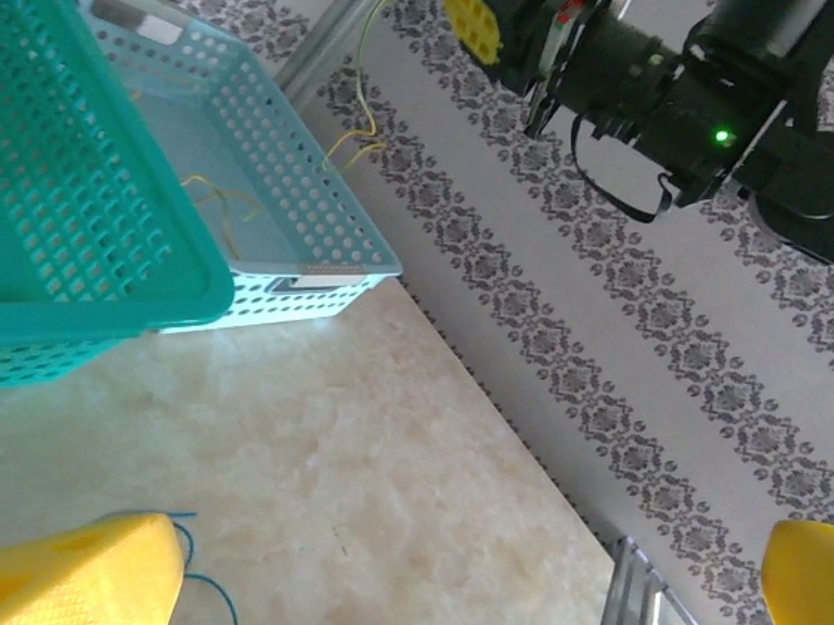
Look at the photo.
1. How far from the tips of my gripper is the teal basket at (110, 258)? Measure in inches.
11.7 inches from the fingertips.
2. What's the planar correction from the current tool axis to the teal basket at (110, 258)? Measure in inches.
You'd move 7.5 inches left and 1.1 inches down.
